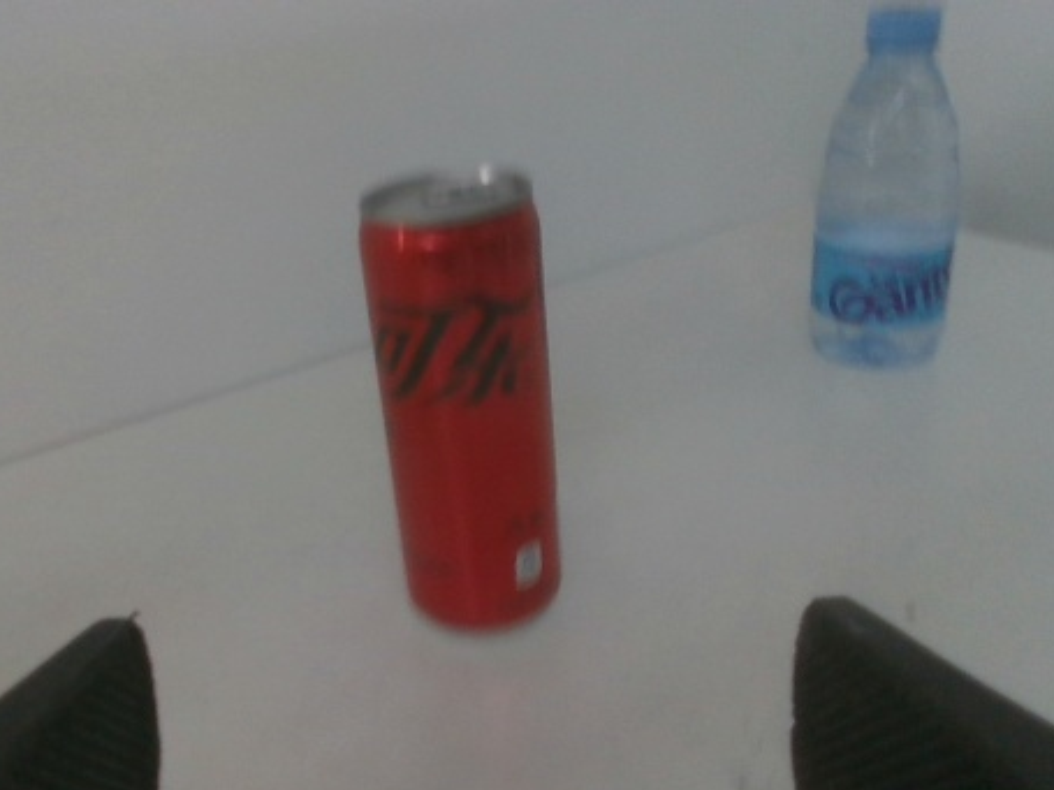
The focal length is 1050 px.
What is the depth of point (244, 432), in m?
0.535
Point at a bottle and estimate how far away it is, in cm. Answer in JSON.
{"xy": [888, 186], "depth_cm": 46.5}
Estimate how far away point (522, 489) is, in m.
0.338
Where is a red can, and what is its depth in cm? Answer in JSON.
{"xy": [450, 228], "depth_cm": 28.5}
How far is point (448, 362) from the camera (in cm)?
30.6
